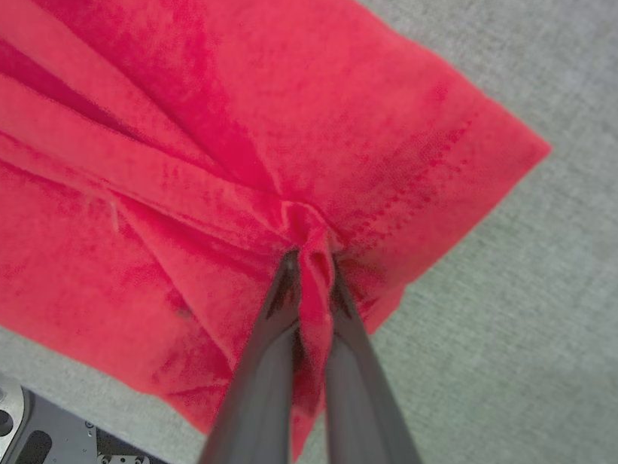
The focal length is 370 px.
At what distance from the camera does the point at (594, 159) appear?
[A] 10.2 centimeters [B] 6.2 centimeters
A

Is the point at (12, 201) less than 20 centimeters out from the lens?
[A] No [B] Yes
B

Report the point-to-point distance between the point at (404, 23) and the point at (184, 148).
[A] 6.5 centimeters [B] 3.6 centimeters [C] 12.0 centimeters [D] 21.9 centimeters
A

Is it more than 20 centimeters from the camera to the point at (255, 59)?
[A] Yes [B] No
B

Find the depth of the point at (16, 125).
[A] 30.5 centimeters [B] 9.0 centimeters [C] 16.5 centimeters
B

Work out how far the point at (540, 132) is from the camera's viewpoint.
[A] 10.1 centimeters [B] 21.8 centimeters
A

